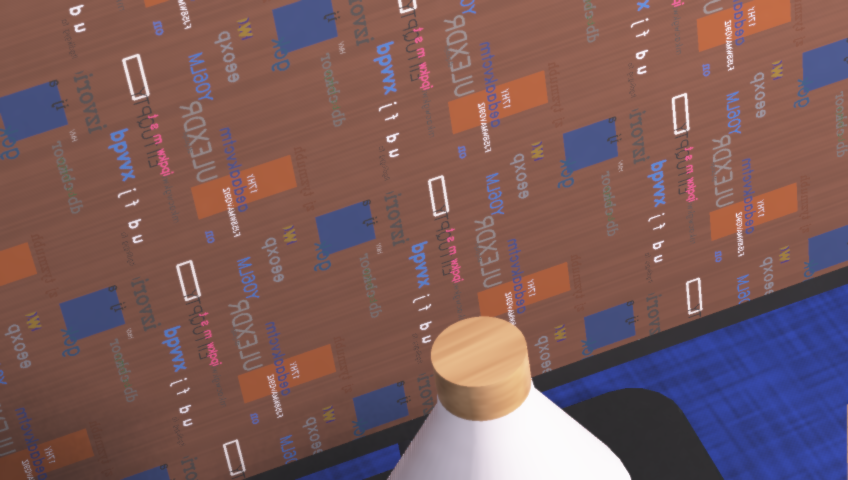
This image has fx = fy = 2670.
The surface at (183, 380) appears at a camera distance of 99.8 centimeters.
The surface at (756, 266) and the surface at (183, 380) are 23.7 centimeters apart.
Measured from the camera, the surface at (756, 266) is 106.7 centimeters away.
The direct distance between the surface at (219, 374) and the surface at (583, 1) works out to 19.8 centimeters.
